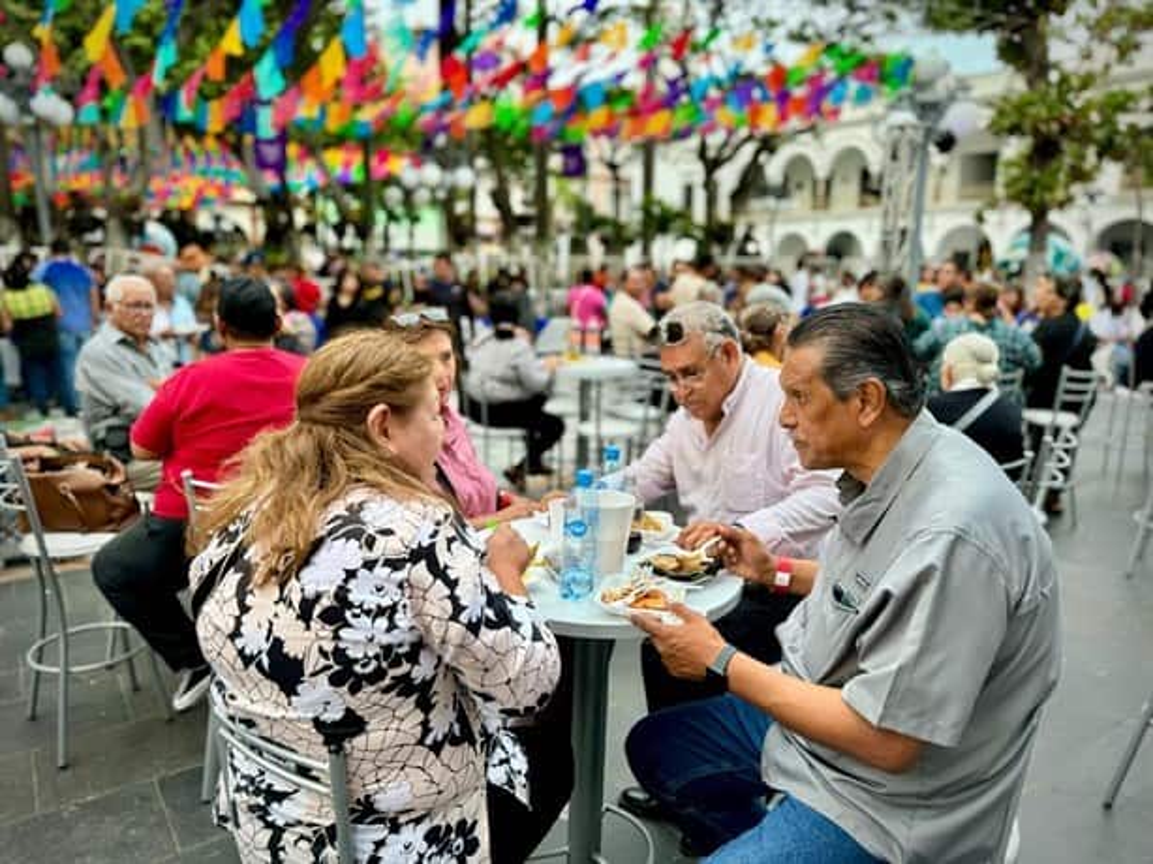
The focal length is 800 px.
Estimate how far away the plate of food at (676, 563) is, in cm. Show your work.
Edges: (641, 564), (721, 566)
Actual span ≈ 19.6 cm
Apparent span = √((721 − 641)² + (566 − 564)²) = 80 px
Depth = focal length × actual span / apparent span = 800 × 19.6 / 80 = 196.0 cm
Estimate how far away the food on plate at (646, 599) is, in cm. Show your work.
Edges: (629, 602), (668, 601)
Actual span ≈ 8.3 cm
Apparent span = √((668 − 629)² + (602 − 601)²) = 39 px
Depth = focal length × actual span / apparent span = 800 × 8.3 / 39 = 170.3 cm
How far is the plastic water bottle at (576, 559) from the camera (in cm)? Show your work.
Edges: (574, 507), (576, 600)
Actual span ≈ 21.6 cm
Apparent span = √((576 − 574)² + (600 − 507)²) = 93 px
Depth = focal length × actual span / apparent span = 800 × 21.6 / 93 = 185.8 cm
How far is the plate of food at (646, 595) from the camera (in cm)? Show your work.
Edges: (598, 591), (685, 594)
Actual span ≈ 19.3 cm
Apparent span = √((685 − 598)² + (594 − 591)²) = 87 px
Depth = focal length × actual span / apparent span = 800 × 19.3 / 87 = 177.5 cm
